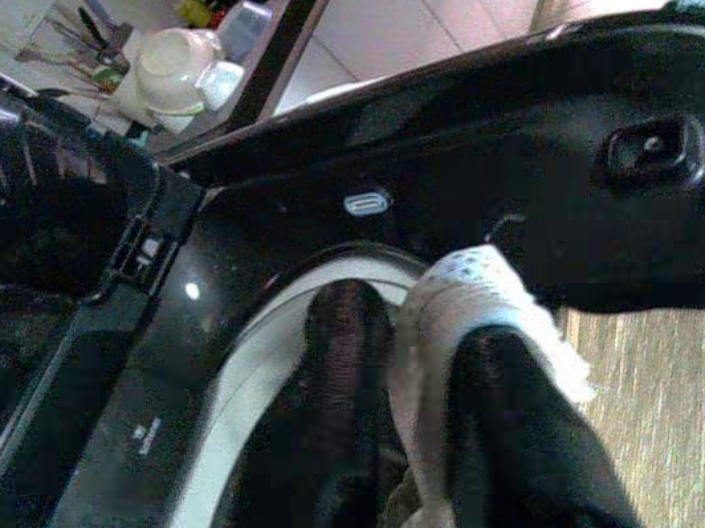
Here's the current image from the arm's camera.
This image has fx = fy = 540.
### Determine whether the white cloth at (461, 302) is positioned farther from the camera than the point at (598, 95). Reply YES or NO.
NO

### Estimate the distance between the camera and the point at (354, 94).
around 0.329 m

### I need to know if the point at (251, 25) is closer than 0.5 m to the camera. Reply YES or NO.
NO

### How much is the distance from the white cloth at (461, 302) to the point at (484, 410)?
around 0.024 m

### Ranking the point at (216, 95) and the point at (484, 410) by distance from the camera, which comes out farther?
the point at (216, 95)

